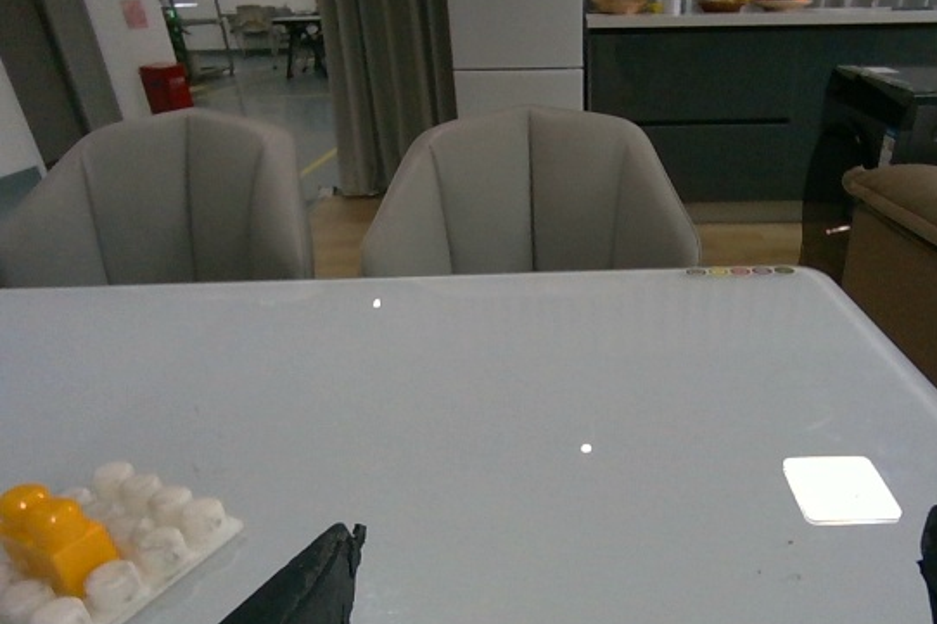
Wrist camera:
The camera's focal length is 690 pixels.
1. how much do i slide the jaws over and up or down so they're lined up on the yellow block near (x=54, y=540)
Left by 11.9 inches, down by 8.5 inches
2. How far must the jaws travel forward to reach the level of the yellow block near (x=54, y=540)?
~8.7 inches
